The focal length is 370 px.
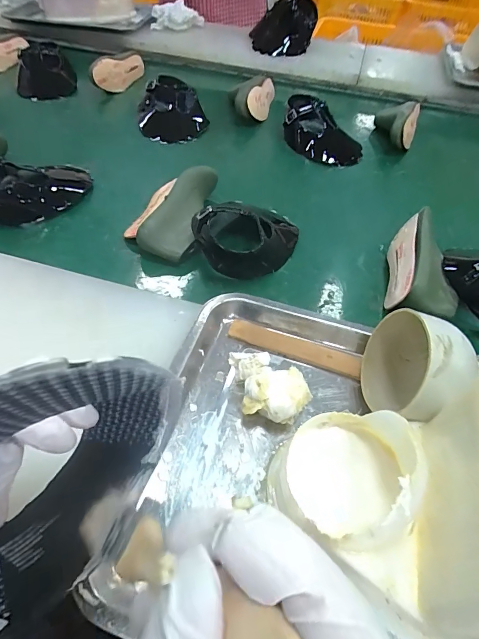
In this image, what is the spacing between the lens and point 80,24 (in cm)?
99.9

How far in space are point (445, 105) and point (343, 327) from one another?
81.5 cm

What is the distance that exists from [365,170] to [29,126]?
82.4 cm

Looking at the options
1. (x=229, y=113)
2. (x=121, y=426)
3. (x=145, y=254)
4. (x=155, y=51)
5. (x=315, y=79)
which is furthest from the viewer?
(x=155, y=51)

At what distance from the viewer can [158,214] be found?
514mm

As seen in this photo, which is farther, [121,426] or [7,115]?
[7,115]

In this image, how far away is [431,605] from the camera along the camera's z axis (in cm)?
20.4

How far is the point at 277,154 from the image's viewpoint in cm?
72.9

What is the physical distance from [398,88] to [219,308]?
813 mm

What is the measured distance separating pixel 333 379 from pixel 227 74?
2.965 ft

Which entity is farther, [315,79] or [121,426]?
[315,79]

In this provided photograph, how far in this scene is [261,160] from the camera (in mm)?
721

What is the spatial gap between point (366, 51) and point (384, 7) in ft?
2.741

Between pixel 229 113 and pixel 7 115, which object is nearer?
pixel 229 113

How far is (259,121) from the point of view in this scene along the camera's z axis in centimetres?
78.8

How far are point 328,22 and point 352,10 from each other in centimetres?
59.1

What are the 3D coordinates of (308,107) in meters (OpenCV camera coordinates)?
(0.132, -0.405, 0.713)

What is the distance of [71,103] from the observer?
87.1 centimetres

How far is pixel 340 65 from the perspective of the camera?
3.033ft

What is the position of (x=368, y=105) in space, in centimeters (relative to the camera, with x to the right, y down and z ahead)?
(31.4, -52.3, 91.1)

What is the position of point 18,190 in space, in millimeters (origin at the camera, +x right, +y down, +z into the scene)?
(-338, -198, 572)

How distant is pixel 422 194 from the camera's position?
2.163 ft

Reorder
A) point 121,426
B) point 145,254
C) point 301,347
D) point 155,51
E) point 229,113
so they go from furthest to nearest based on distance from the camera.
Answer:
point 155,51
point 229,113
point 145,254
point 301,347
point 121,426
